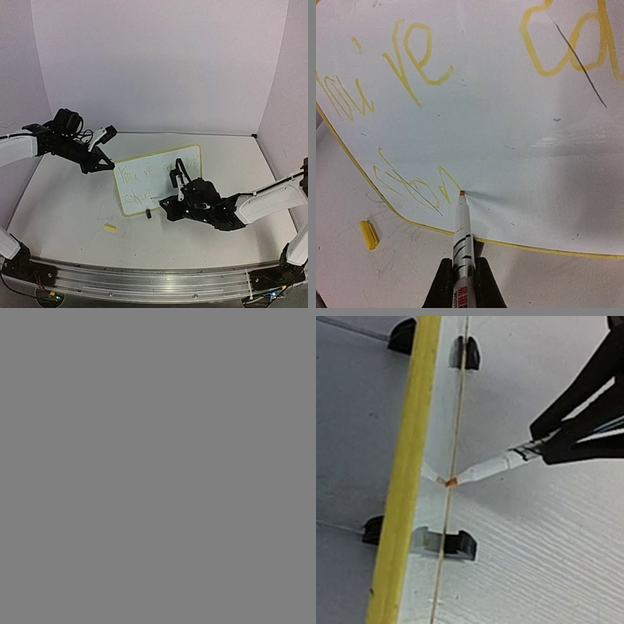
**Question:** Is the camera more than 100 millimetres away from the spot at (x=340, y=590)? Reply YES or NO.
**Answer:** YES.

**Question:** How far is the spot at (x=543, y=598) located from the spot at (x=344, y=368)?
**Answer:** 225 millimetres.

**Question:** What's the straight distance from the spot at (x=583, y=602) over to the spot at (x=527, y=534)?
**Answer:** 68 millimetres.

**Question:** Compared to the spot at (x=617, y=407), how much farther from the lens is the spot at (x=527, y=534)?
**Answer:** 115 millimetres.

